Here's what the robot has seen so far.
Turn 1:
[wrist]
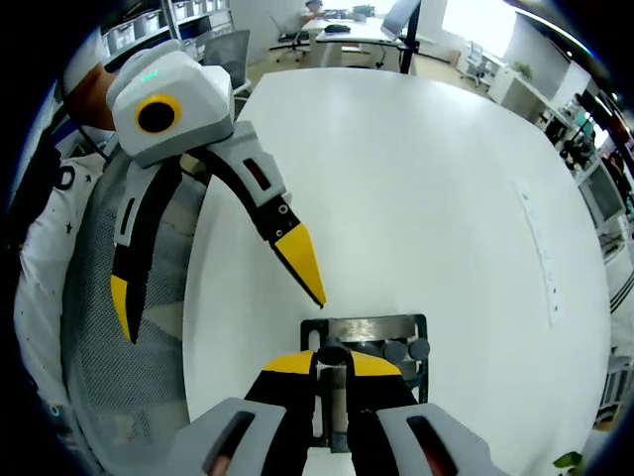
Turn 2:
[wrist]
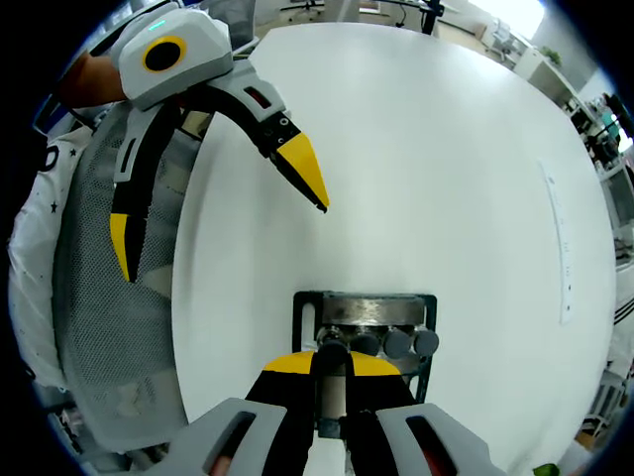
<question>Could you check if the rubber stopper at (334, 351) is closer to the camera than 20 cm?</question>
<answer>Yes.</answer>
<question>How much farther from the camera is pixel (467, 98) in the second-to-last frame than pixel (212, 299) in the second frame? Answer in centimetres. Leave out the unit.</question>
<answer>22.1</answer>
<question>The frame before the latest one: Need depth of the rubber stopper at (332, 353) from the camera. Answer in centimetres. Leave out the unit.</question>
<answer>11.7</answer>
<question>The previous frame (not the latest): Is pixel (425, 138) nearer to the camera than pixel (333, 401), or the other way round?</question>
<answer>pixel (333, 401)</answer>
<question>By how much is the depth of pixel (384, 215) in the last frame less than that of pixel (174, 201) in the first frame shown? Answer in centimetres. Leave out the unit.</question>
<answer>4.2</answer>
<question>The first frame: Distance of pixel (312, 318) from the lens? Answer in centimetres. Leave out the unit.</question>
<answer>21.9</answer>
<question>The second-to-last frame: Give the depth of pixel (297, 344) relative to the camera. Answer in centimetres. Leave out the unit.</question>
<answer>21.0</answer>
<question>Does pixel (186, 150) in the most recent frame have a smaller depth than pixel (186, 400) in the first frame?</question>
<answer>No.</answer>
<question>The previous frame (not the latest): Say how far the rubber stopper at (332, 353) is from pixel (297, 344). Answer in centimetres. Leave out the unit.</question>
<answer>10.6</answer>
